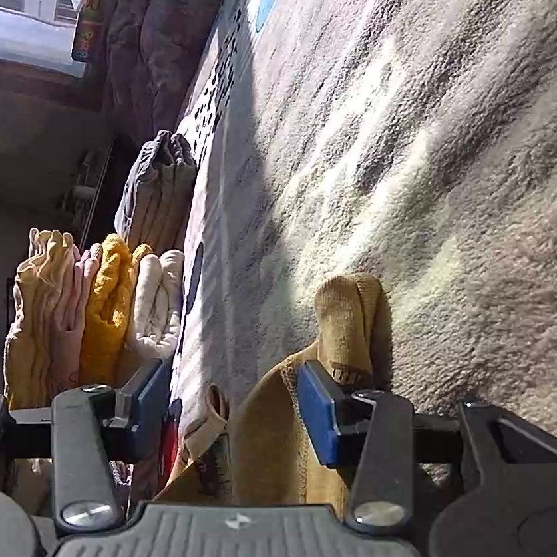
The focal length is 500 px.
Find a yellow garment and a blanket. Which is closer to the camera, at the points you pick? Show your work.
Yellow garment: pixel (108, 307), depth ≈ 51.9 cm
Blanket: pixel (486, 72), depth ≈ 11.6 cm
Compare the depths: 11.6 < 51.9
Answer: blanket
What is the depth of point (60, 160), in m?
2.069
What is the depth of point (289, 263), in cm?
23.6
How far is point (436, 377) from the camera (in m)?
0.113
